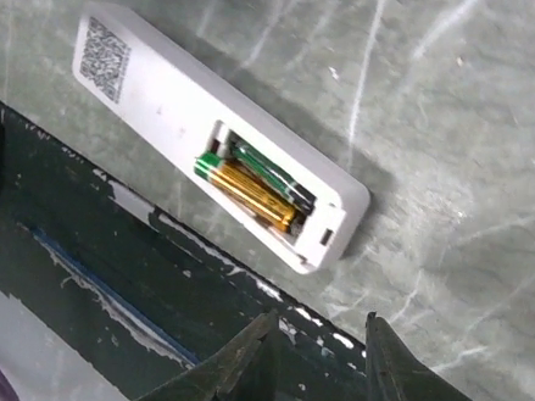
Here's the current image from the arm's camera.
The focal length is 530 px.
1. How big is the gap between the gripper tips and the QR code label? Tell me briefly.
Around 6.0 inches, I'd say.
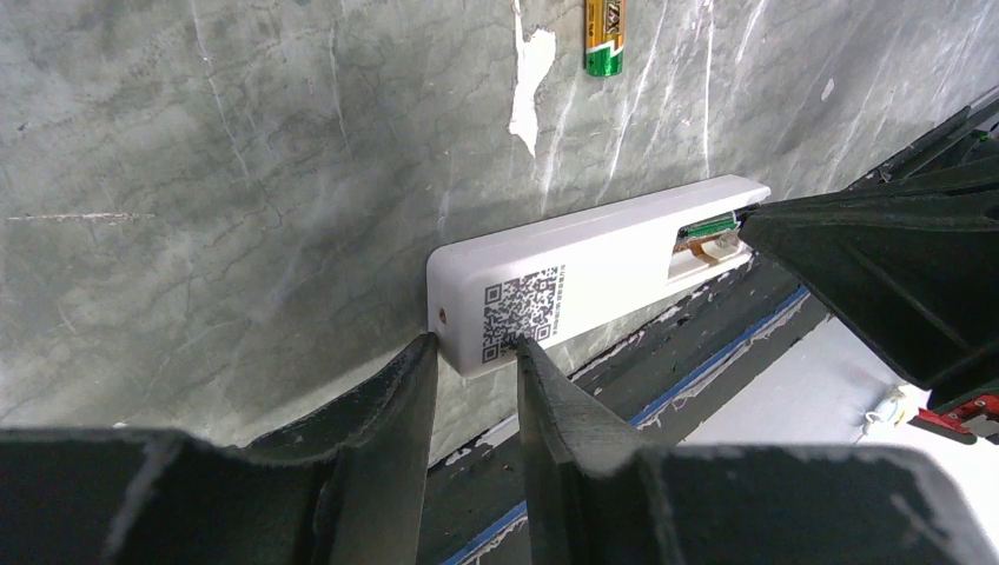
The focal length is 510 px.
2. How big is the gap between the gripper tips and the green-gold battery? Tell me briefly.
Around 3.4 inches, I'd say.
